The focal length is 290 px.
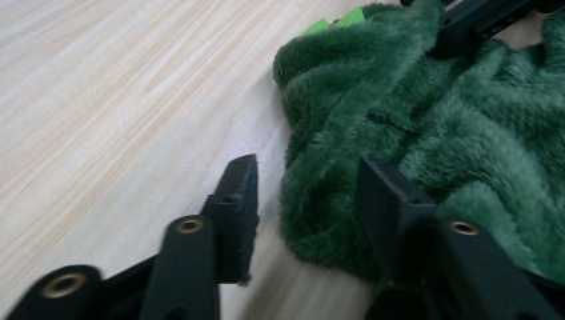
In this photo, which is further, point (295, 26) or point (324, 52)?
point (295, 26)

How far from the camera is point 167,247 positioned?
0.06 meters

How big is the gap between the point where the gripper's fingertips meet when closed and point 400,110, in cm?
4.9

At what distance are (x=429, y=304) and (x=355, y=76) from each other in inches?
3.19

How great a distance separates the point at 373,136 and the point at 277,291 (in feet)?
0.23

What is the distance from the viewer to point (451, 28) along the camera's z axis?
131 mm

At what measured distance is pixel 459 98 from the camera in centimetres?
11.8

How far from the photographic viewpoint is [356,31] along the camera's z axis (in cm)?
11.3

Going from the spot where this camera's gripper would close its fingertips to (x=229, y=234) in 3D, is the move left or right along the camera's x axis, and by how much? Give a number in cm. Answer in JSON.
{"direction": "left", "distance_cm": 2.3}

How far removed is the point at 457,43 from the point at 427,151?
71 mm

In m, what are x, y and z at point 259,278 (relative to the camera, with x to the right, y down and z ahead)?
(-0.009, 0.045, 0.111)

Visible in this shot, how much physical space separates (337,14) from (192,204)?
14.4 centimetres

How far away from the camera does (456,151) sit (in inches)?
4.14

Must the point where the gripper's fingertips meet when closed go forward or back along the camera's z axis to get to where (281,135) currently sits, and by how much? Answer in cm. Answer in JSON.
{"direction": "forward", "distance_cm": 2.7}

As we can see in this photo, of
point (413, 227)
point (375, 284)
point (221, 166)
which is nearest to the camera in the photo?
point (413, 227)

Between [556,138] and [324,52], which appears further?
[324,52]

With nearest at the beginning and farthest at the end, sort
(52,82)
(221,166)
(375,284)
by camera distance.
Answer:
(375,284), (221,166), (52,82)

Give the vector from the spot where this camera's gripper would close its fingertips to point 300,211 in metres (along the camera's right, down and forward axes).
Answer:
(-0.002, 0.013, 0.002)

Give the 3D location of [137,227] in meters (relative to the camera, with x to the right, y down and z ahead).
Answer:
(-0.060, 0.028, 0.119)

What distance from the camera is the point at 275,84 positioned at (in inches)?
6.06

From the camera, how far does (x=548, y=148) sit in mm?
84

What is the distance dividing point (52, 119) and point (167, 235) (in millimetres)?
123

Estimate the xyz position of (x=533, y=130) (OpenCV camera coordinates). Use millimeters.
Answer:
(77, -9, 87)

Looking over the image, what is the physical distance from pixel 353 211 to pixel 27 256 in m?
0.13

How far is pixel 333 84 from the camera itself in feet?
0.38

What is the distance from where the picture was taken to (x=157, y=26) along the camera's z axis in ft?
0.57
